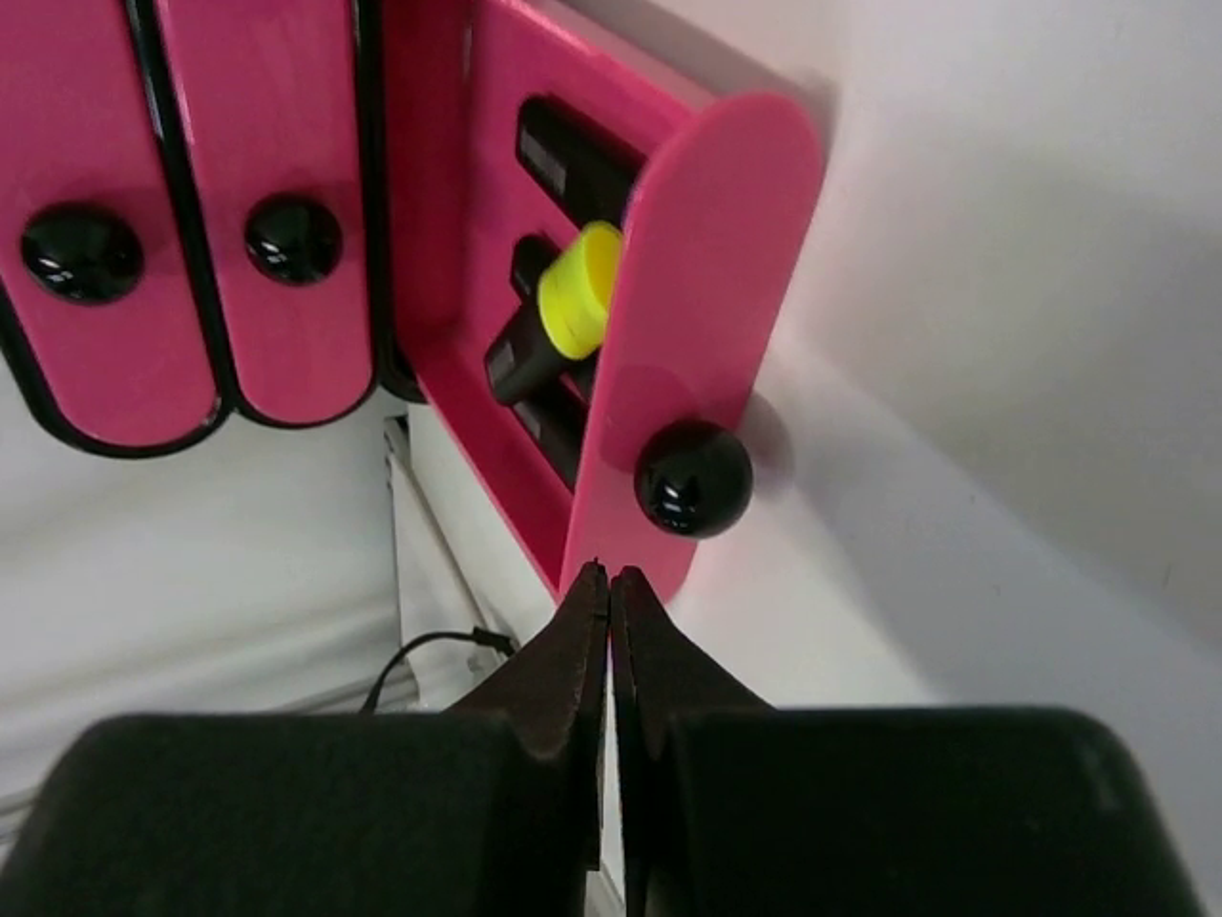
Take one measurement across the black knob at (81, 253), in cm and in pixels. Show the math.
Actual size ~ 2.8 cm
Opposite edges: (64, 296), (100, 207)
Size in the image = sqrt((100 - 64)**2 + (296 - 207)**2) = 96 px
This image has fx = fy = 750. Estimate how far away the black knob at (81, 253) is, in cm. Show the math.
Distance = focal length * actual size / size in the image = 750 * 2.8 / 96 = 21.9 cm
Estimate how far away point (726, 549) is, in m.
0.229
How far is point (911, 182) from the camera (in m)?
0.144
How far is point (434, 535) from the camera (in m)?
0.569
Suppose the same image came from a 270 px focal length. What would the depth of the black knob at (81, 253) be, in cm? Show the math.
Distance = focal length * actual size / size in the image = 270 * 2.8 / 96 = 7.9 cm
